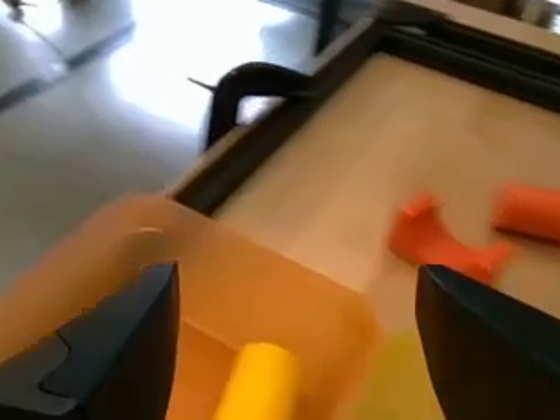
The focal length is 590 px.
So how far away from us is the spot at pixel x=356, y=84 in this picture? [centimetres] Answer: 49.8cm
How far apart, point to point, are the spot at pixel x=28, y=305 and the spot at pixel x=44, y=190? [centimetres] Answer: 141.7cm
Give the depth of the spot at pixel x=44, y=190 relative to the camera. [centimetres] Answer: 153.0cm
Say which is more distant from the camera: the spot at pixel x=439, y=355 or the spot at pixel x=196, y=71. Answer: the spot at pixel x=196, y=71
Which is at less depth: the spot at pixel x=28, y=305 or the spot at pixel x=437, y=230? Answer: the spot at pixel x=28, y=305
